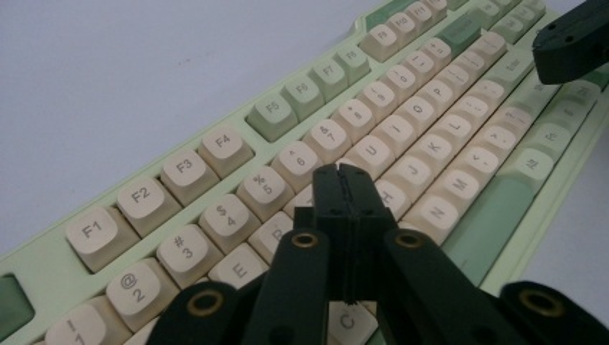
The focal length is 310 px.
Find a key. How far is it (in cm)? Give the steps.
Pixel: (147, 203)
Opposite edges: (131, 182), (161, 223)
Size in the image = sqrt((161 - 131)^2 + (223 - 182)^2) = 51 px
True size ≈ 1.9 cm
Depth = focal length * true size / size in the image = 310 * 1.9 / 51 = 11.5 cm
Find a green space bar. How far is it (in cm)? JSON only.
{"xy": [474, 243], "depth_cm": 12.1}
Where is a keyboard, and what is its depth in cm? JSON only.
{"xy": [421, 104], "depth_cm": 15.9}
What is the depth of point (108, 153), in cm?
17.5
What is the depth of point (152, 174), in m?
0.125
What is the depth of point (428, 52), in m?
0.180
